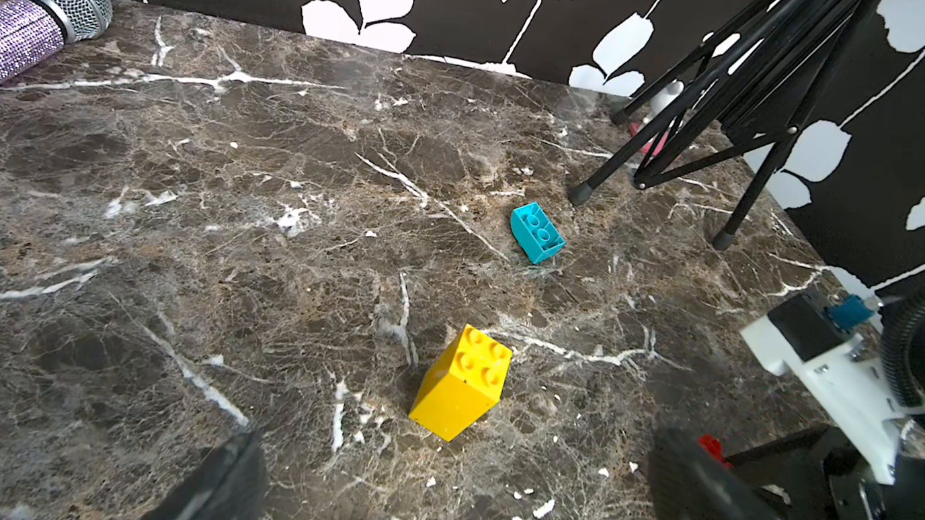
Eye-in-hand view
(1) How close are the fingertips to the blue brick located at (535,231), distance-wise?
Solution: approx. 34.1 cm
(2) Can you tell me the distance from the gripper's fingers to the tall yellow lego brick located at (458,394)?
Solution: approx. 17.1 cm
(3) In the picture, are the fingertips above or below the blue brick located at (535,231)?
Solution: below
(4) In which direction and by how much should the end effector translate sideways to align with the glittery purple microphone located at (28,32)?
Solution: 30.6 cm to the left
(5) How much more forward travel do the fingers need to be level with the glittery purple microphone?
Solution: approx. 28.0 cm
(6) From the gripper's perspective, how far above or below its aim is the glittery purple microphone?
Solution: 3.7 cm up
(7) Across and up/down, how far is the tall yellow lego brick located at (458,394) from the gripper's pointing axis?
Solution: 0.5 cm to the right, then 12.3 cm down
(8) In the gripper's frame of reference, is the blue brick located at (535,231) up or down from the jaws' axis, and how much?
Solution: 13.4 cm down
